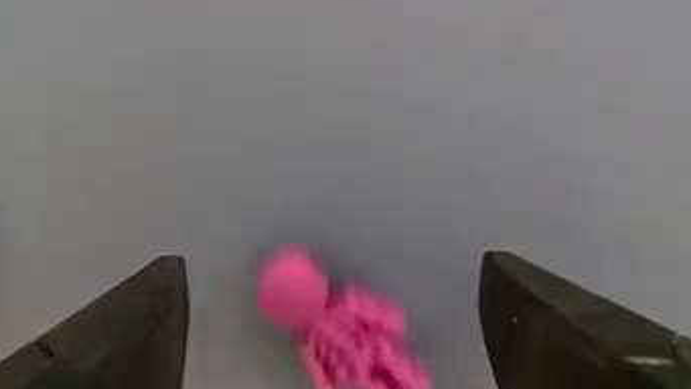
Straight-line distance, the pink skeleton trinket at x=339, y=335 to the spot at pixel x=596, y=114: six centimetres.
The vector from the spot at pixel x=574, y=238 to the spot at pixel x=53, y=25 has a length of ten centimetres.
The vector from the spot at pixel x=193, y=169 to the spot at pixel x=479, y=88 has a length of five centimetres.
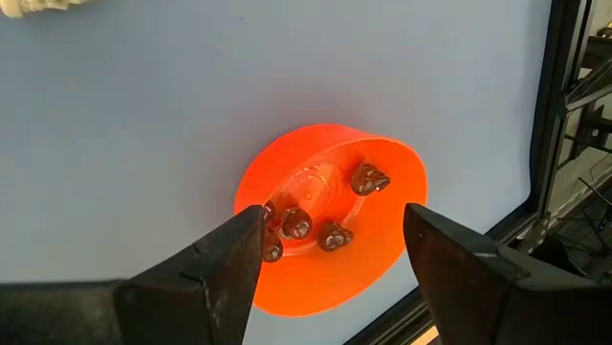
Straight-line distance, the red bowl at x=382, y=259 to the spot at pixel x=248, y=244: fourteen centimetres.
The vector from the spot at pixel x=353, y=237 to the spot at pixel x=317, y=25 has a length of fourteen centimetres.
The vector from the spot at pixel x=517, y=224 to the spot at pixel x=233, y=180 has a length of thirty-four centimetres.
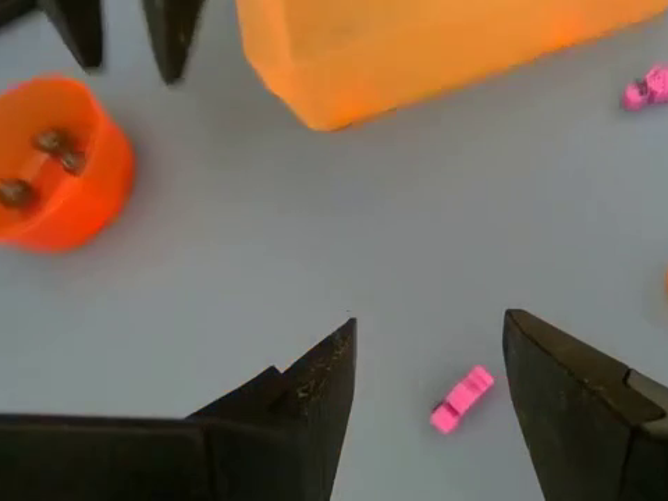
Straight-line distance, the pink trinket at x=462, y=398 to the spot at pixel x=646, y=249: twelve centimetres.
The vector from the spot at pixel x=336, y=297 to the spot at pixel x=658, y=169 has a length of eighteen centimetres.
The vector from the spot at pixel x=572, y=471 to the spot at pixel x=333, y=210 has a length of twenty-one centimetres.
